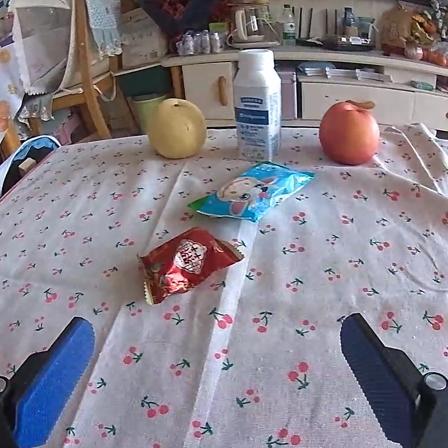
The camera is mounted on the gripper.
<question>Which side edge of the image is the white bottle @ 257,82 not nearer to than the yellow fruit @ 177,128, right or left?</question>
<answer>Left.</answer>
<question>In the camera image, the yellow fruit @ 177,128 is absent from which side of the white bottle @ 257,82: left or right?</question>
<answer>Right.</answer>
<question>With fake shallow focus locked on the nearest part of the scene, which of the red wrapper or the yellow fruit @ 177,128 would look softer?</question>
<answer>The yellow fruit.</answer>
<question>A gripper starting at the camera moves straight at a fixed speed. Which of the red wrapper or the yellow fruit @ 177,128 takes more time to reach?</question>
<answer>The yellow fruit.</answer>
